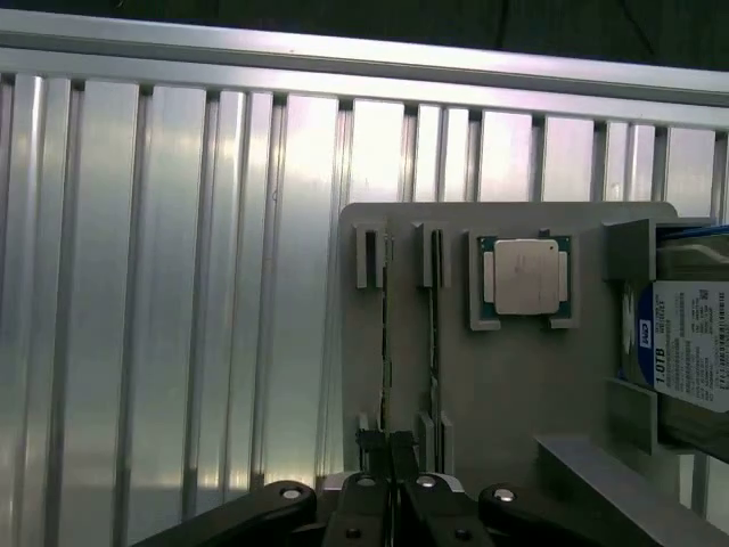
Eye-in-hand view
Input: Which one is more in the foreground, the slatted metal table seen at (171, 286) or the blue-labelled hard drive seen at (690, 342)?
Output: the blue-labelled hard drive
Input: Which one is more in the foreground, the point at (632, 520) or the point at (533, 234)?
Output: the point at (632, 520)
